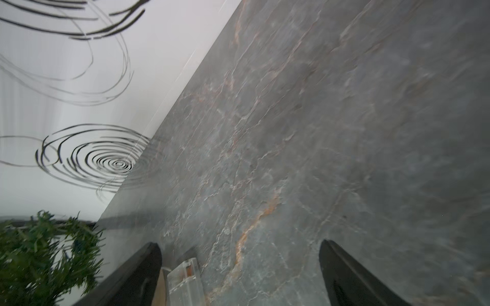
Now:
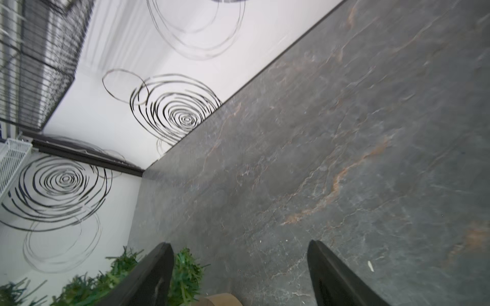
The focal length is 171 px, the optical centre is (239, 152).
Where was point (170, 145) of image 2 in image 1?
[113, 192]
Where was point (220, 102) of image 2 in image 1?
[149, 139]
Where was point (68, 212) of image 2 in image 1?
out of view
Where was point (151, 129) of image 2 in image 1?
[82, 183]
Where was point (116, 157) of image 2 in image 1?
[57, 220]
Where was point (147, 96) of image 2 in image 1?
[57, 153]
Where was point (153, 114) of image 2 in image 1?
[76, 168]
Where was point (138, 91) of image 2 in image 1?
[43, 152]
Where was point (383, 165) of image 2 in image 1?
[275, 230]
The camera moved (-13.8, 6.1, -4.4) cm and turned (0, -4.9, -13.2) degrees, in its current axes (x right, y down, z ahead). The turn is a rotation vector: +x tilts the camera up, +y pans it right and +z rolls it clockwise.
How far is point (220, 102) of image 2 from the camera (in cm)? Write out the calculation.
Match in image 1: (149, 139)
Lens distortion: small
Without the rotation = (149, 139) rotated by (0, 4.9, 13.2) degrees = (172, 122)
Disparity in x = 172 − 220 = -48 px
Pixels from centre = 172 − 239 = -67 px
Depth = (focal length × move right − pixels from centre × move ahead) ÷ disparity = (171 × (-13.8) − (-67) × (-4.4)) ÷ (-48) = (-2359.8 − 294.8) ÷ (-48) = -2654.6 ÷ (-48) = 55.3 cm
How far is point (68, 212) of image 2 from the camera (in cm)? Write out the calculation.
Match in image 1: out of view, so can't triangulate
Depth by eye ≈ 62.4 cm
